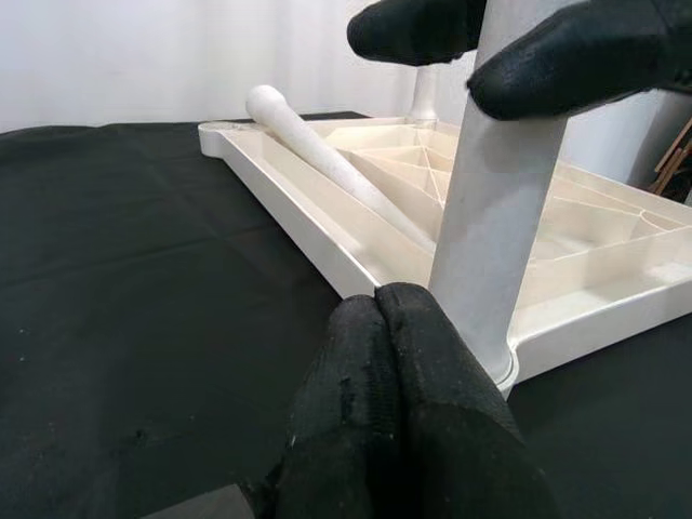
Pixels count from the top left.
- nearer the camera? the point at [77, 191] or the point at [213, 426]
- The point at [213, 426].
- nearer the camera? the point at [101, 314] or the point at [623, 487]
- The point at [623, 487].
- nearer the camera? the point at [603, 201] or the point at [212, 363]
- The point at [212, 363].
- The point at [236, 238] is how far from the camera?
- 0.376 meters.
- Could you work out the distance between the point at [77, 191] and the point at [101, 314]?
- 0.229 meters.
